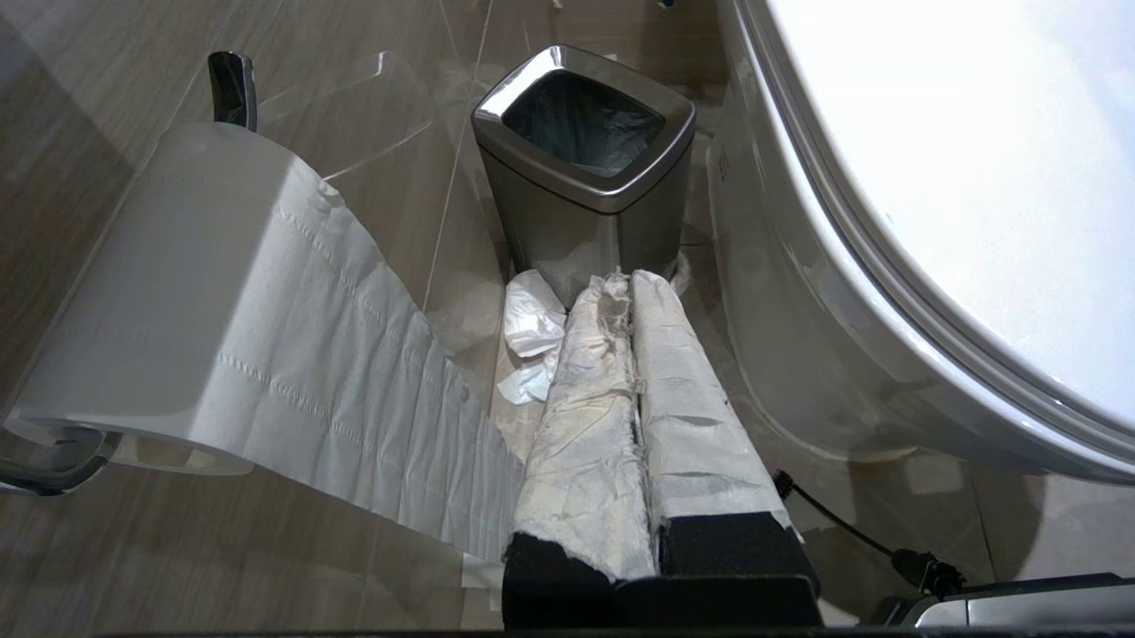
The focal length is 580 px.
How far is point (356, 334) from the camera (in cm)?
24.7
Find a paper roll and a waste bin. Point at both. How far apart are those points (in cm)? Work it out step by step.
Paper roll: pixel (242, 348), depth ≈ 18.1 cm
Waste bin: pixel (581, 125), depth ≈ 77.0 cm
Gap in the image plane ≈ 28.7 cm
Depth gap = 77.0 - 18.1 = 58.9 cm
Straight-line distance = √(gap in the image plane² + depth gap²) = √(28.7² + 58.9²) = 65.5 cm
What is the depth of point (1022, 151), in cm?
38.2
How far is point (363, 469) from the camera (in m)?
0.253
